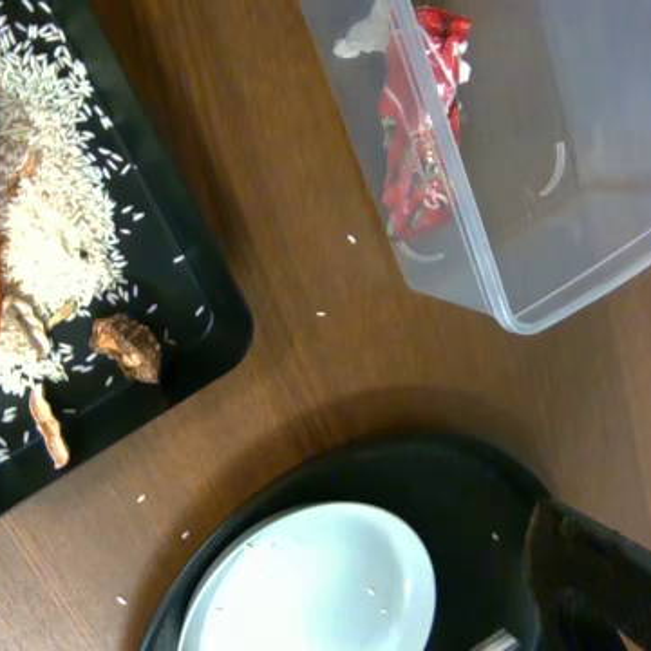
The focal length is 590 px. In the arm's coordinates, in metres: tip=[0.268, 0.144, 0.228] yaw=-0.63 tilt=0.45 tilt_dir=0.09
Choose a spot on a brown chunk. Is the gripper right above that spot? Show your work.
Brown chunk: at (125, 340)
Going straight down, the gripper lands at: (92, 320)
Offset right in the picture ≈ 0.015 m
Offset up in the picture ≈ -0.009 m
Picture right, in the arm's axes = (cos(yaw), sin(yaw)) = (cos(-0.63), sin(-0.63)) = (0.808, -0.589)
Picture up, in the arm's axes = (-sin(yaw), cos(yaw)) = (0.589, 0.808)
Move = offset right × picture right + offset up × picture up = 0.015 × (0.808, -0.589) + (-0.009) × (0.589, 0.808) = (0.007, -0.016) m
Goal = tip + move = (0.268, 0.144) + (0.007, -0.016) = (0.275, 0.128) m
Length of the move = √(0.007² + (-0.016)²) = 0.017 m
Lined up (within 0.02 m)? 0.017 < 0.02, so yes
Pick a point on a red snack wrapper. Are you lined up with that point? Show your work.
Red snack wrapper: at (415, 198)
Going straight down, the gripper lands at: (92, 320)
Offset right in the picture ≈ 0.165 m
Offset up in the picture ≈ 0.067 m
Picture right, in the arm's axes = (cos(yaw), sin(yaw)) = (cos(-0.63), sin(-0.63)) = (0.808, -0.589)
Picture up, in the arm's axes = (-sin(yaw), cos(yaw)) = (0.589, 0.808)
Move = offset right × picture right + offset up × picture up = 0.165 × (0.808, -0.589) + 0.067 × (0.589, 0.808) = (0.173, -0.043) m
Goal = tip + move = (0.268, 0.144) + (0.173, -0.043) = (0.441, 0.101) m
Length of the move = √(0.173² + (-0.043)²) = 0.178 m
Lined up (within 0.02 m)? 0.178 ≥ 0.02, so no
